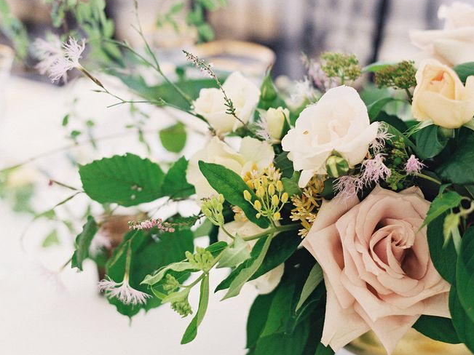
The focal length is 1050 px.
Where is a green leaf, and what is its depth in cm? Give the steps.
Pixel: (122, 180)
Endpoints: (81, 178), (162, 182)
Span in the image = √((162 - 81)² + (182 - 178)²) = 81 px
Physical span ≈ 6.4 cm
Distance = focal length × physical span / span in the image = 1050 × 6.4 / 81 = 83.0 cm
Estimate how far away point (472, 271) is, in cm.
73.0
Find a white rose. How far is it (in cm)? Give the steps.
Pixel: (330, 132)
Endpoints: (293, 164), (363, 103)
Span in the image = √((363 - 293)² + (164 - 103)²) = 93 px
Physical span ≈ 6.5 cm
Distance = focal length × physical span / span in the image = 1050 × 6.5 / 93 = 73.4 cm
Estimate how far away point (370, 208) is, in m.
0.75
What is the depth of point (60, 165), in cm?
109.6
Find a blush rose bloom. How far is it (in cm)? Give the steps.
Pixel: (376, 266)
Endpoints: (372, 192), (388, 353)
Span in the image = √((388 - 372)² + (353 - 192)²) = 162 px
Physical span ≈ 11.6 cm
Distance = focal length × physical span / span in the image = 1050 × 11.6 / 162 = 75.2 cm
